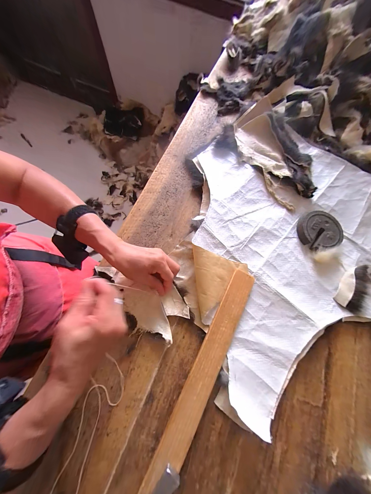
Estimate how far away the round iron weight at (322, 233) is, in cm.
39.9
